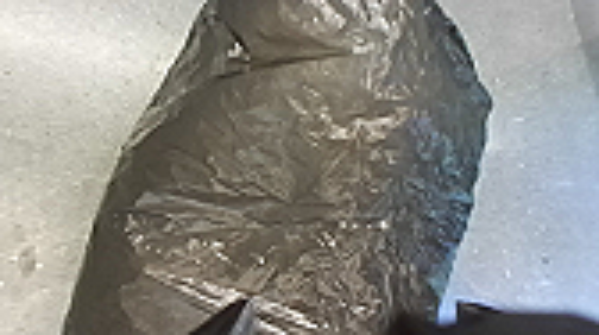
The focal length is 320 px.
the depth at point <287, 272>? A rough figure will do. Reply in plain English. That's 14cm.
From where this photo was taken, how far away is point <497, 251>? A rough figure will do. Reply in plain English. I'd say 62cm.
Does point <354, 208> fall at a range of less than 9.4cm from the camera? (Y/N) N
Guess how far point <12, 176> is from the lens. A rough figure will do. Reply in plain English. Estimated at 29cm.
